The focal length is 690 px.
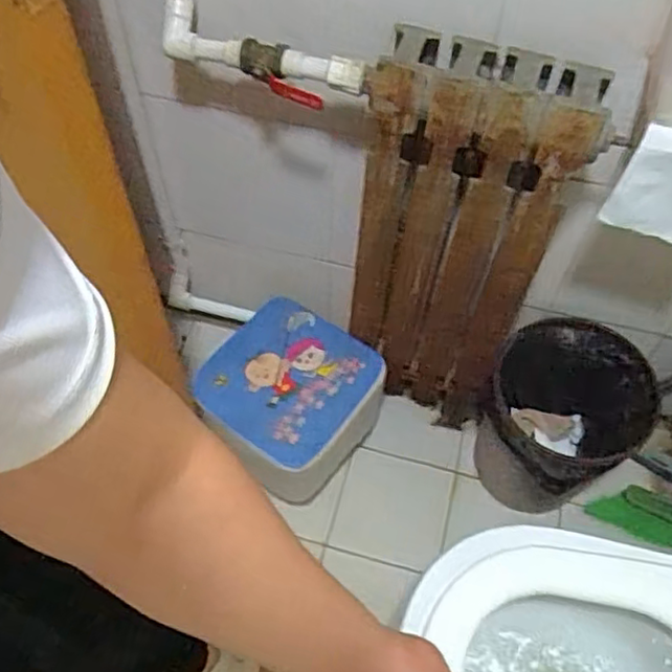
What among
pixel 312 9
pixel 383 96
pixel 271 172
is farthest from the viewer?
pixel 271 172

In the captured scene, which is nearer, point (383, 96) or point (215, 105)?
point (383, 96)

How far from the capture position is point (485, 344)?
3.782ft

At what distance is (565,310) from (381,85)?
619mm

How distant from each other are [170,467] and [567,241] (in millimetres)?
908

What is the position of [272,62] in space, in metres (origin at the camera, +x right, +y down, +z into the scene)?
(-0.079, -0.339, 0.852)

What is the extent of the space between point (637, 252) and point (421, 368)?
1.417 ft

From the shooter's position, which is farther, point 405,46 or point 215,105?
point 215,105

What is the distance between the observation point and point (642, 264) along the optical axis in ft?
3.57

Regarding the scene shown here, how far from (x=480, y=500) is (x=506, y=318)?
1.339 ft

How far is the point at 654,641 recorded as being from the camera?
900 mm

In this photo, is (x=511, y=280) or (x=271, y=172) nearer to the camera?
(x=511, y=280)

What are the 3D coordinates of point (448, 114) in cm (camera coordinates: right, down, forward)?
(12.8, -25.1, 78.0)

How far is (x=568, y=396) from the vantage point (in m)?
1.23

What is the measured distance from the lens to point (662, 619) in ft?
2.62

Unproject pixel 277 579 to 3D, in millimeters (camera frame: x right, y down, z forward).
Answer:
(-31, 132, 372)

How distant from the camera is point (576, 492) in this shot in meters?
1.31

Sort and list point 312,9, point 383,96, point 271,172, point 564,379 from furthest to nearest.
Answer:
1. point 564,379
2. point 271,172
3. point 312,9
4. point 383,96

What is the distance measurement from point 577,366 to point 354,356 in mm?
389

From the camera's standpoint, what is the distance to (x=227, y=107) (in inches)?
40.20

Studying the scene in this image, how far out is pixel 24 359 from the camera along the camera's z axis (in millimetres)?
235

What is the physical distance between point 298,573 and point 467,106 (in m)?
0.57

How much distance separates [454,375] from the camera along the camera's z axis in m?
1.26
